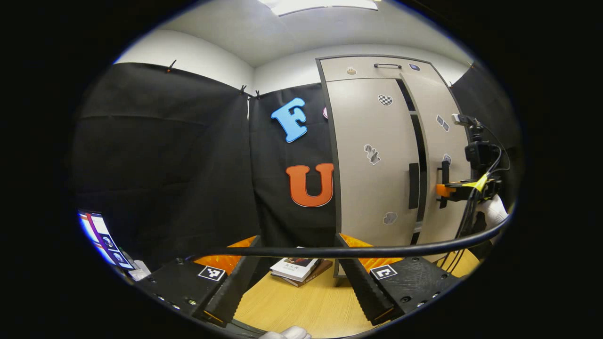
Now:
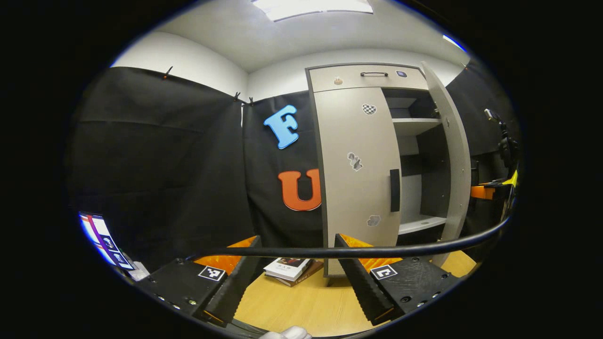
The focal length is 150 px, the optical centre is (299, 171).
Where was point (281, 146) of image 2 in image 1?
[288, 139]
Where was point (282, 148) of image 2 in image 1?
[290, 142]
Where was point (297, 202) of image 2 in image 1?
[306, 197]
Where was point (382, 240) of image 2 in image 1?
[394, 239]
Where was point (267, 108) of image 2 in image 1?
[274, 101]
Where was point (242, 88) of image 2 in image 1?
[248, 82]
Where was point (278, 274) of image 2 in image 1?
[285, 274]
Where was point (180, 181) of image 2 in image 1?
[183, 176]
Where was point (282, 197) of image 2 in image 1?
[290, 193]
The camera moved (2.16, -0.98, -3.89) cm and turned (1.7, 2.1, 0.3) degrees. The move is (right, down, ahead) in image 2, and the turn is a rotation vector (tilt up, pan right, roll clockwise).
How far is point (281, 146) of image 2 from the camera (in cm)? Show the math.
Same point in image 1: (288, 139)
Lens distortion: small
Corrected for the turn = (288, 139) rotated by (-1.7, -2.1, -0.3) degrees = (282, 144)
Parallax in y = 144 − 146 = -2 px, too small to triangulate
Depth ≈ 105.8 cm
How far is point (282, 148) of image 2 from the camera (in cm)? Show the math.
Same point in image 1: (290, 142)
Lens distortion: small
Corrected for the turn = (290, 142) rotated by (-1.7, -2.1, -0.3) degrees = (284, 147)
Parallax in x = 284 − 282 = 2 px, too small to triangulate
Depth ≈ 105.4 cm
